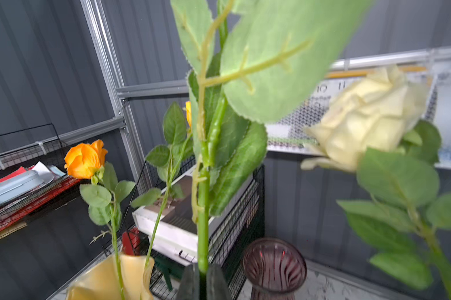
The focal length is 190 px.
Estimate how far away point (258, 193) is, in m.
0.517
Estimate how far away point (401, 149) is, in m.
0.151
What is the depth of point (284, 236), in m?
0.568
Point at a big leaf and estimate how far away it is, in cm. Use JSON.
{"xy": [395, 176], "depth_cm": 14.2}
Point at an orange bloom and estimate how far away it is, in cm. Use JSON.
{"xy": [84, 158], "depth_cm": 33.7}
